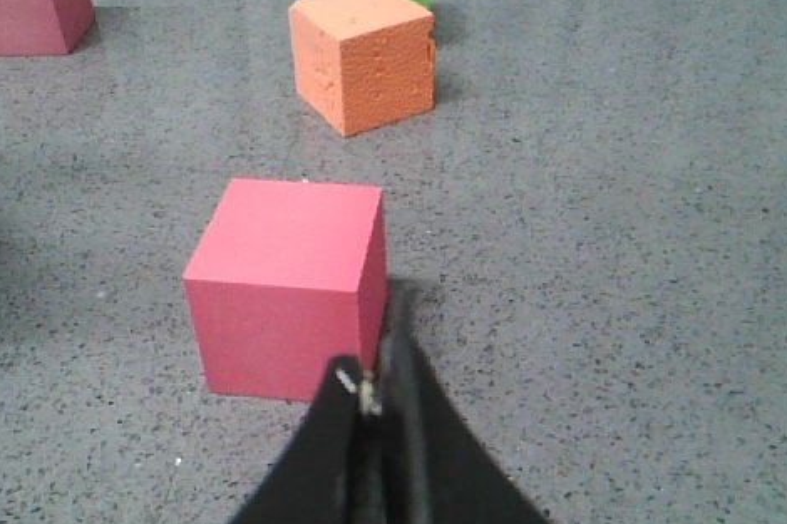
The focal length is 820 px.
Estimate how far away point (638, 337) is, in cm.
33.2
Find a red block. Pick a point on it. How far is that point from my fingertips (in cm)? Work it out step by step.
Where the fingertips would meet: at (384, 416), depth ≈ 11.7 cm
Red block: at (285, 277), depth ≈ 28.2 cm
Ahead = object depth - fingertip depth = 28.2 - 11.7 = 16.5 cm
Right of the fingertips ≈ -2.9 cm
Down from the fingertips ≈ -0.2 cm
Total distance = √(ahead² + right² + down²) = √(16.5² + (-2.9)² + (-0.2)²) = 16.8 cm
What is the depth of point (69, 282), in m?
0.375
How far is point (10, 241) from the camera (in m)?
0.401
